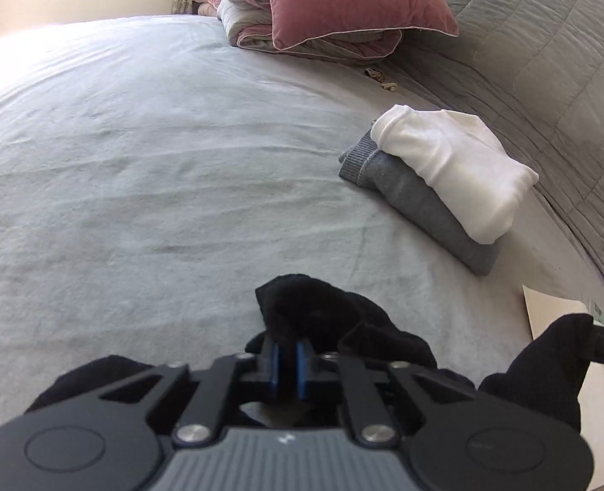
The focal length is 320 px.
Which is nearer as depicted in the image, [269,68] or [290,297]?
[290,297]

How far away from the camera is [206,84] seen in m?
0.468

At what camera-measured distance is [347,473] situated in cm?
4.6

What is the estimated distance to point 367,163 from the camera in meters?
0.316

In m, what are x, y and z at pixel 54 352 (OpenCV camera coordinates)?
(-0.143, 0.059, 0.133)

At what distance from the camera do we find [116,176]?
0.836 ft

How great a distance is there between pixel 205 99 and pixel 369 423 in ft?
1.525

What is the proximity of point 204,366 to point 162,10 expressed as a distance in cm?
231.9

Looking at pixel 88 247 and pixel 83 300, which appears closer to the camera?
pixel 83 300

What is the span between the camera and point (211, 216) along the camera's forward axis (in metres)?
0.246

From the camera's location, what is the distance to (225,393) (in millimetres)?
74

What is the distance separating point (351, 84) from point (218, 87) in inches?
12.82

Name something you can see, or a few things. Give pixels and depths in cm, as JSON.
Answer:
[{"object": "folded white garment", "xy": [454, 167], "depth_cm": 25.5}, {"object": "black garment", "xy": [323, 319], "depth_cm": 15.4}]

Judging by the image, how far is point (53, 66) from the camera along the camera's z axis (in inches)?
19.81

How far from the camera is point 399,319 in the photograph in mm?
213

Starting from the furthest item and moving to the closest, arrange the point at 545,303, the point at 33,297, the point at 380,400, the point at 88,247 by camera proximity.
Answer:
the point at 545,303 → the point at 88,247 → the point at 33,297 → the point at 380,400

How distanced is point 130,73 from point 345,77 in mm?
487

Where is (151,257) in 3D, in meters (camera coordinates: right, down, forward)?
(-0.104, 0.007, 0.202)
